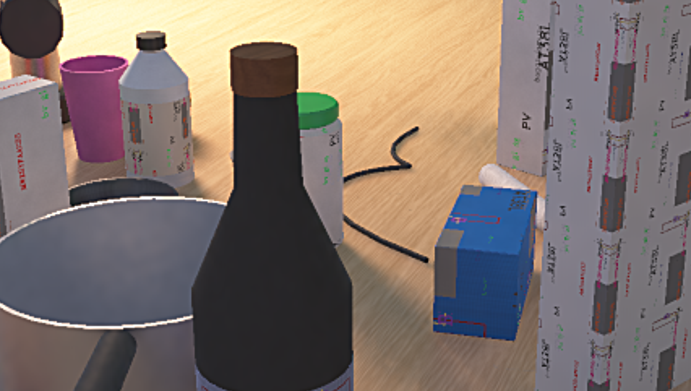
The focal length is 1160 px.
> Looking at this photo, what's the depth of the bottle @ <273, 343>?
Roughly 0.516 m
> Looking at this photo, what's the depth of the spot at <549, 307>?
Roughly 0.768 m
> Looking at this photo, what's the depth of the spot at <534, 172>?
Roughly 1.197 m
> Looking at this photo, what's the depth of the spot at <399, 283>?
Roughly 0.970 m
